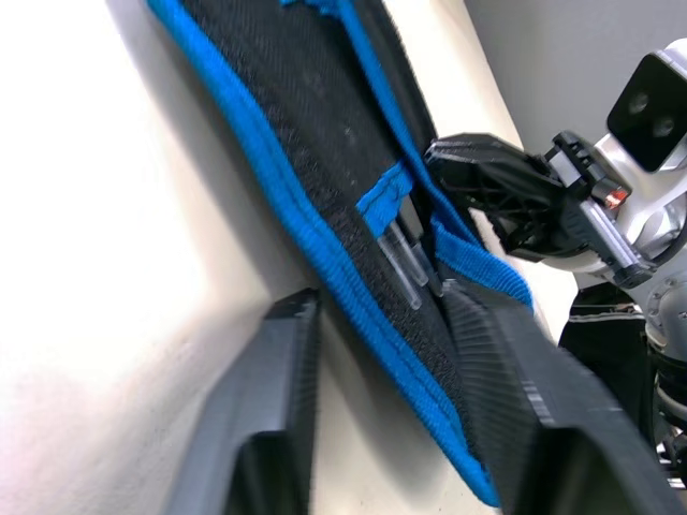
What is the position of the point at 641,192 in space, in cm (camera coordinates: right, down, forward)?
(13.9, -3.0, 19.5)

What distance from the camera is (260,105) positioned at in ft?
0.303

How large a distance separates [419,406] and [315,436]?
0.133 feet

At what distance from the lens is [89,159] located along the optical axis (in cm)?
7.8

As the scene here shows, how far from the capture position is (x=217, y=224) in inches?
3.73

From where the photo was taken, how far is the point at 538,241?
0.699 feet

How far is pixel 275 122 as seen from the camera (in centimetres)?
9.4

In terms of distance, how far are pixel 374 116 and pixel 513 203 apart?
8.1cm

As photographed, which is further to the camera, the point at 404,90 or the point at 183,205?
the point at 404,90

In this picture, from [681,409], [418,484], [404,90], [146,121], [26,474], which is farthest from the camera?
[681,409]

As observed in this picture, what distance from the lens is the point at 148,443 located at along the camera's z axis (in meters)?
0.072

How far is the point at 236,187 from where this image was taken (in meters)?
0.100

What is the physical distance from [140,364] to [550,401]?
0.067 metres

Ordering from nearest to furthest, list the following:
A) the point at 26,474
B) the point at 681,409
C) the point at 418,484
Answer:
the point at 26,474, the point at 418,484, the point at 681,409

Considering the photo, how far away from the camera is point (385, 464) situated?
0.114m

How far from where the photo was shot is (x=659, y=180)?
18.9 cm

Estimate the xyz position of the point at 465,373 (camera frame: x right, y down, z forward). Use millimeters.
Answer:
(25, 24, 85)

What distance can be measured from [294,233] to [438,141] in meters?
0.108

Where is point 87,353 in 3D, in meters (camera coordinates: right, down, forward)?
(-0.042, 0.016, 0.069)

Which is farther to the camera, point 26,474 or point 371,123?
point 371,123

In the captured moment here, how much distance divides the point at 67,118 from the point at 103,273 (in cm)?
3.0

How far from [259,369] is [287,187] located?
4.2 cm
